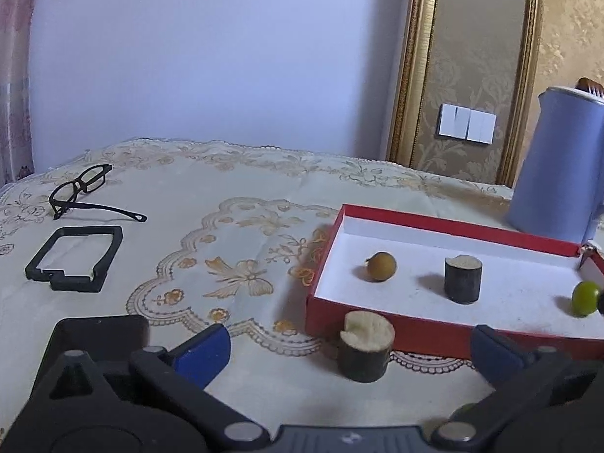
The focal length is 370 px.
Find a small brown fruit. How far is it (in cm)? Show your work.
Pixel: (381, 266)
Endpoints: (369, 276), (393, 257)
Apparent size = sqrt((393 - 369)^2 + (276 - 257)^2) = 31 px
Actual size: about 2.7 cm
Distance = focal length * actual size / apparent size = 370 * 2.7 / 31 = 32.2 cm
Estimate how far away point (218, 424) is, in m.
0.06
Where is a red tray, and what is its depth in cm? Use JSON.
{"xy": [530, 274], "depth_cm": 37.3}
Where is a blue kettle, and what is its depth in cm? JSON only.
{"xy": [560, 190], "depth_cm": 44.9}
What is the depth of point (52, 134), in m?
0.87
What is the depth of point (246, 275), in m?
0.31
